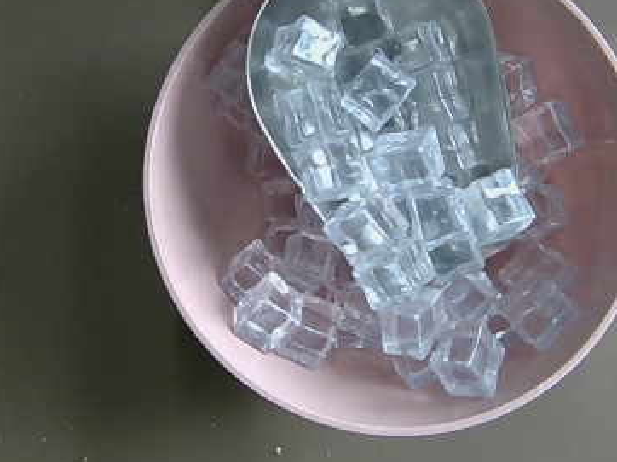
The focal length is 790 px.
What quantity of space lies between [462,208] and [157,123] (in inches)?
4.93

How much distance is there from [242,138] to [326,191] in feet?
0.248

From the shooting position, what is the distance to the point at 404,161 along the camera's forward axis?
30.8 centimetres

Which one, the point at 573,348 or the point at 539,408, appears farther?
the point at 539,408

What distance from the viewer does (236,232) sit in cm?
37.6

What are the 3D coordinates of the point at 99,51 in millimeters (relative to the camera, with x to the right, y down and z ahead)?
(-111, -95, 409)

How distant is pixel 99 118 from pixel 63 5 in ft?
0.210

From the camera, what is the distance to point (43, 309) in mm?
409

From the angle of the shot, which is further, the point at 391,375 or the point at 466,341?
the point at 391,375

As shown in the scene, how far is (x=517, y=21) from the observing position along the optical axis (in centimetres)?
33.6

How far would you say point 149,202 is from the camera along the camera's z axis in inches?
12.21

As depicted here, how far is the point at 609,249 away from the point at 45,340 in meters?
0.276

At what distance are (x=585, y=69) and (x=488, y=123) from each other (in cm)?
4.8

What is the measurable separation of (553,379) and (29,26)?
0.310m

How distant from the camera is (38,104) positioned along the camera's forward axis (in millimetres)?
410

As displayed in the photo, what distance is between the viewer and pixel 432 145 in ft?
0.999

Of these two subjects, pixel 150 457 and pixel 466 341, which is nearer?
pixel 466 341

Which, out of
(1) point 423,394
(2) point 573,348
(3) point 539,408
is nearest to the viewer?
(2) point 573,348

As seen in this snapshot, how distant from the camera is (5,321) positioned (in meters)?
0.410

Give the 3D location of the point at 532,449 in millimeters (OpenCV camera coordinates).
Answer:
(111, 108, 405)

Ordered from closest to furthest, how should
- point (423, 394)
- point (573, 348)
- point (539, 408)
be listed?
1. point (573, 348)
2. point (423, 394)
3. point (539, 408)

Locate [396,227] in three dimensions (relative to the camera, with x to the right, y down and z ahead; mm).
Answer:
(35, -2, 316)

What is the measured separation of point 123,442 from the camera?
0.408 meters
